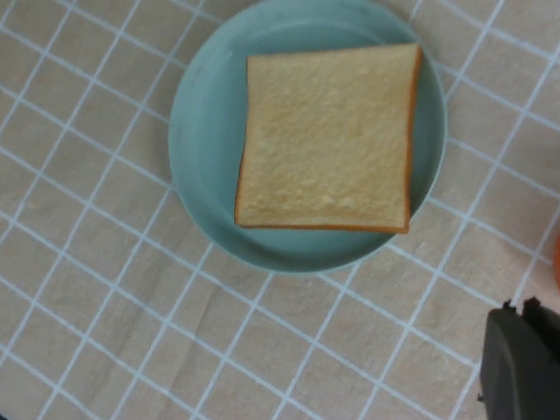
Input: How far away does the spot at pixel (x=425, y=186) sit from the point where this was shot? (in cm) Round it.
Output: 34 centimeters.
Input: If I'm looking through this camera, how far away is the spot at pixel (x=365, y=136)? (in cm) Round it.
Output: 33 centimeters.
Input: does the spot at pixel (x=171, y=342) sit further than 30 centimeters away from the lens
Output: Yes.
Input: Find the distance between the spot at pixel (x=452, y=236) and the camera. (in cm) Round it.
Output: 34 centimeters.
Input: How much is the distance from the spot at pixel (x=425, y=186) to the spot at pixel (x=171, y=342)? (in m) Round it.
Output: 0.20 meters.
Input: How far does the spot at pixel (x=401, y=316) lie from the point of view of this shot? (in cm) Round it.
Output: 34 centimeters.
